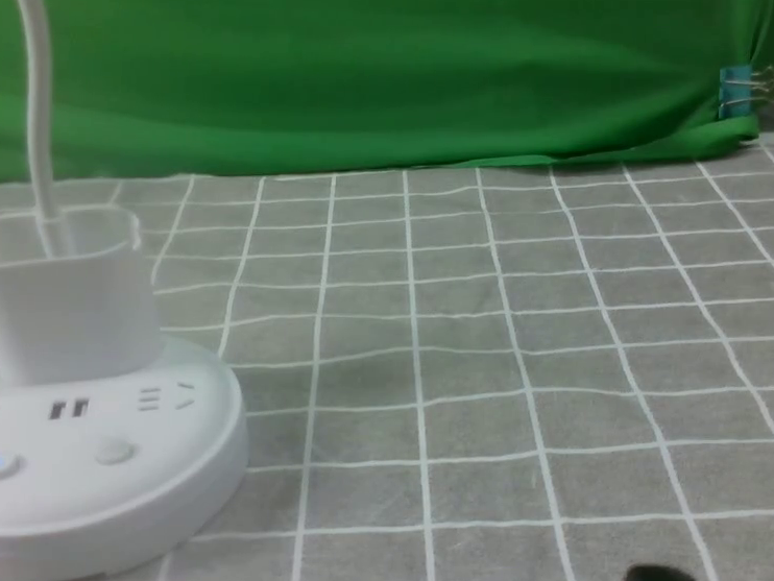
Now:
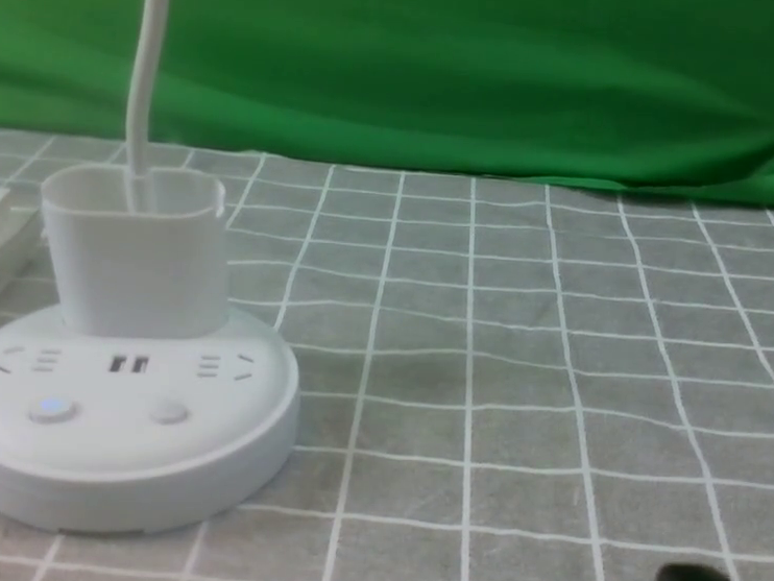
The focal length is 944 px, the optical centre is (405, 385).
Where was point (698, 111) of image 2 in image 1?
[616, 73]
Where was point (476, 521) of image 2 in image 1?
[437, 518]
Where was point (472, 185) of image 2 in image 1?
[403, 178]
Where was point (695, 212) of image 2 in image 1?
[626, 174]
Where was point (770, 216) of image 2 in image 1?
[701, 168]
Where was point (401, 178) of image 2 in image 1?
[332, 181]
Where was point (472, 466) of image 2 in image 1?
[428, 463]
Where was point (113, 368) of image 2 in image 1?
[53, 416]
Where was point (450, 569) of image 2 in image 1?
[415, 570]
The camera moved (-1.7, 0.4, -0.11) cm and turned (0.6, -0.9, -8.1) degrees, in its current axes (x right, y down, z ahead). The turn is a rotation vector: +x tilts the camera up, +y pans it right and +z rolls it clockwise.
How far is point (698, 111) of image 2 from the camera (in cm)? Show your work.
Same point in image 1: (616, 73)
Lens distortion: small
Without the rotation = (616, 73) rotated by (-0.6, 0.9, 8.1) degrees = (672, 117)
Shift in x = 672 - 698 = -26 px
Pixels from centre = 672 - 405 = 267 px
Depth = (focal length * move right - pixels from centre * move ahead) / shift = (944 * (-1.7) - 267 * (-0.11)) / (-26) = (-1604.8 - (-29.37)) / (-26) = -1575.43 / (-26) = 60.6 cm
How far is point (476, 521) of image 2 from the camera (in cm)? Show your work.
Same point in image 1: (437, 518)
Lens distortion: small
Without the rotation = (437, 518) rotated by (-0.6, 0.9, 8.1) degrees = (432, 532)
Shift in x = 432 - 476 = -44 px
Pixels from centre = 432 - 405 = 27 px
Depth = (focal length * move right - pixels from centre * move ahead) / shift = (944 * (-1.7) - 27 * (-0.11)) / (-44) = (-1604.8 - (-2.97)) / (-44) = -1601.83 / (-44) = 36.4 cm
